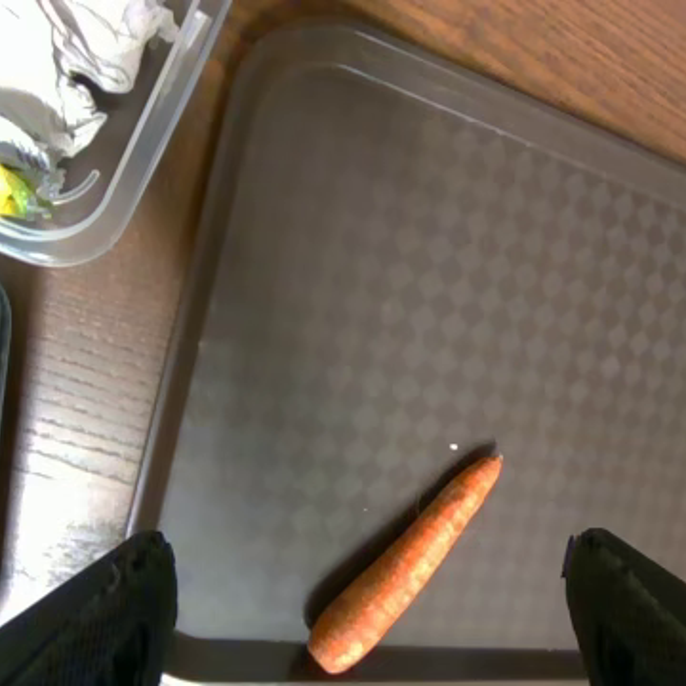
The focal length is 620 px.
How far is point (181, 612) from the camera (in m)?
0.282
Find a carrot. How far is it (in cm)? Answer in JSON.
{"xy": [372, 603], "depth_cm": 28.9}
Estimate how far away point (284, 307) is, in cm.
28.2
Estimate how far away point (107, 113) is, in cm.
23.5
